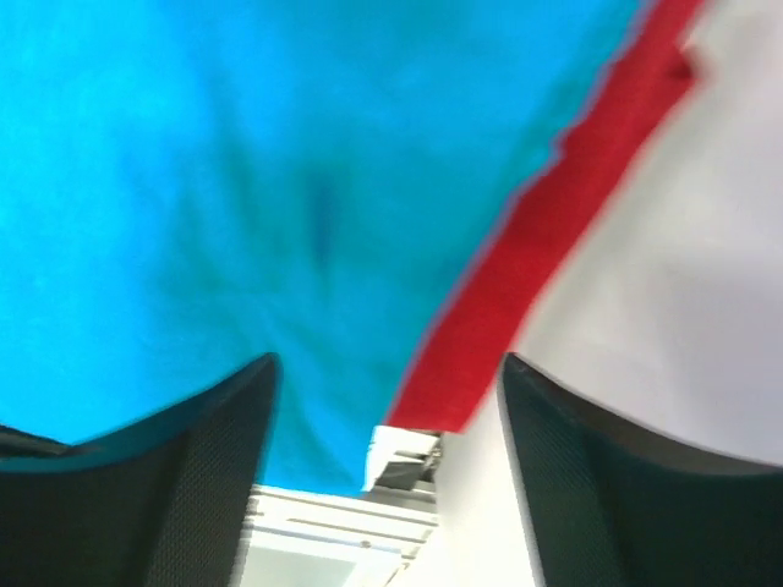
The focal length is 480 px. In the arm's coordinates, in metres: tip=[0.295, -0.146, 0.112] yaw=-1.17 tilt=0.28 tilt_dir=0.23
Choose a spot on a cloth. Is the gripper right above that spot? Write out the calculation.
Cloth: pixel (453, 373)
Going straight down, the gripper lands at: (383, 285)
Error right in the image ≈ 0.033 m
Error up in the image ≈ -0.056 m
Image right, in the arm's axes = (cos(yaw), sin(yaw)) = (cos(-1.17), sin(-1.17)) = (0.390, -0.921)
Image up, in the arm's axes = (-sin(yaw), cos(yaw)) = (0.921, 0.390)
Move = error right * image right + error up * image up = 0.033 * (0.390, -0.921) + (-0.056) * (0.921, 0.390) = (-0.039, -0.052) m
Target = tip + move = (0.295, -0.146) + (-0.039, -0.052) = (0.256, -0.198) m
Distance to move = sqrt((-0.039)^2 + (-0.052)^2) = 0.065 m
Lined up (within 0.02 m)? 0.065 >= 0.02, so no
